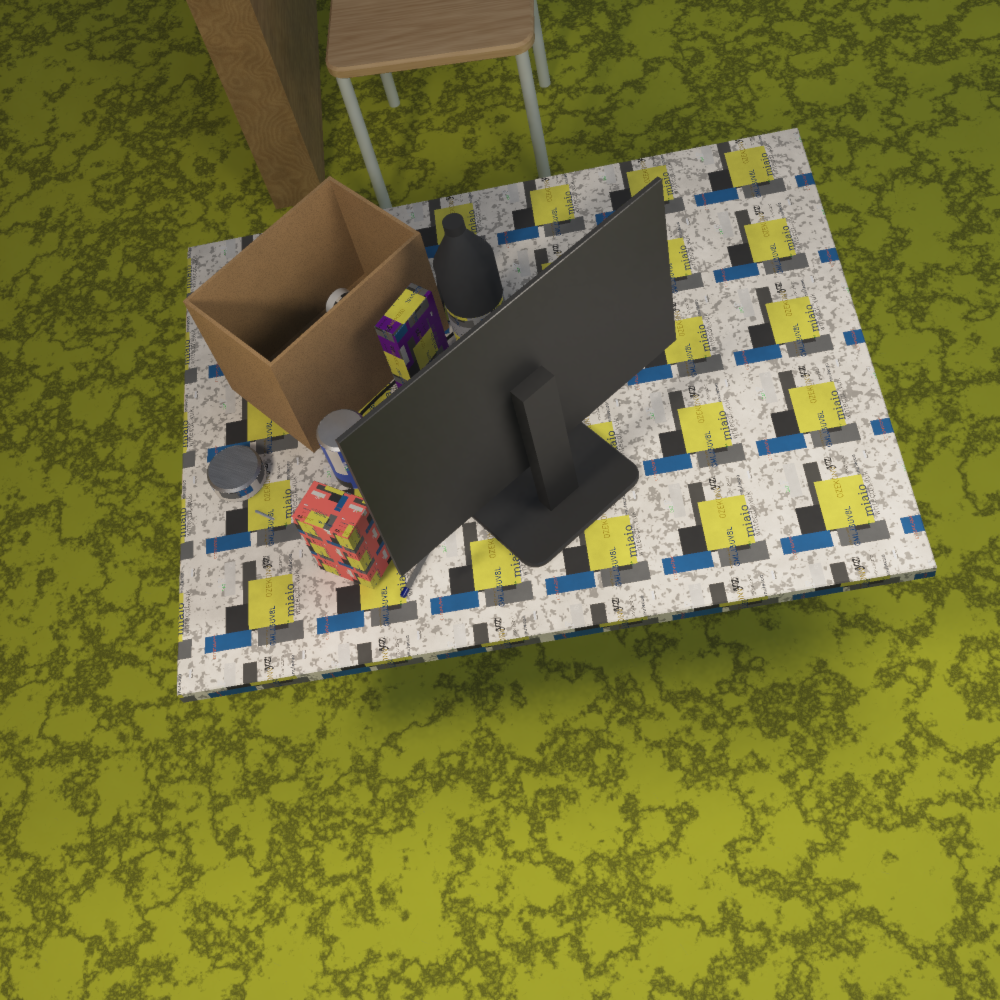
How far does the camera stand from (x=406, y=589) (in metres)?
1.931

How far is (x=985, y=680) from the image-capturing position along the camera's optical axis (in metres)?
2.411

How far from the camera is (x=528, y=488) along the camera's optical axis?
1.984 m

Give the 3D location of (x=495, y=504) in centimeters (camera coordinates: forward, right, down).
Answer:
(197.9, -0.7, 0.7)

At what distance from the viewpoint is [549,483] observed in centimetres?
190.5

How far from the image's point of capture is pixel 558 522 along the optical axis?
194.6 centimetres

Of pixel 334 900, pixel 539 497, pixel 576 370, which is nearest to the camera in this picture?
pixel 576 370

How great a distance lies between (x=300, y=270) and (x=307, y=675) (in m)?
0.650

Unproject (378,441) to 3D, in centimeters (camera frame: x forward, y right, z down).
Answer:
(161.4, -14.3, -6.9)

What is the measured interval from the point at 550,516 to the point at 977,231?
1.484 m

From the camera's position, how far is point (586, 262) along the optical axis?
5.542ft

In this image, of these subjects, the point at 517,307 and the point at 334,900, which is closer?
the point at 517,307

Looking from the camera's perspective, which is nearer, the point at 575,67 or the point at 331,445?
the point at 331,445

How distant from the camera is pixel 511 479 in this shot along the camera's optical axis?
6.171 feet

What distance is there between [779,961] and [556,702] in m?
0.594

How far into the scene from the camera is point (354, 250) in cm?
221.3

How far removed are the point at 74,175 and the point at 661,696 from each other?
2070 millimetres
